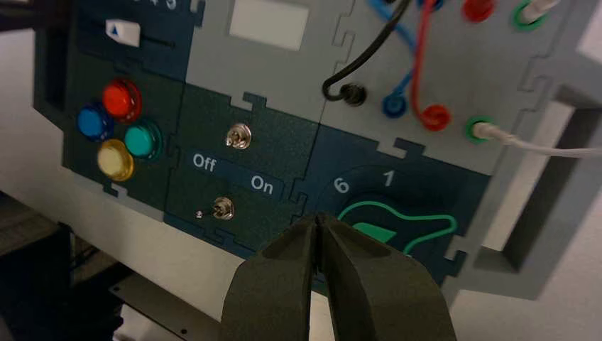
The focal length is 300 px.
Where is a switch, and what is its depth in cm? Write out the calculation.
Location: (122, 31)
Opposite edges: (120, 43), (125, 21)
Size in pixels = sqrt((125 - 120)^2 + (43 - 21)^2) = 23 px
Real size ≈ 1.5 cm
Depth = focal length * real size / size in pixels = 300 * 1.5 / 23 = 19.6 cm
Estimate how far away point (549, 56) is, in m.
0.144
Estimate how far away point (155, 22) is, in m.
0.205
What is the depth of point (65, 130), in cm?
24.9
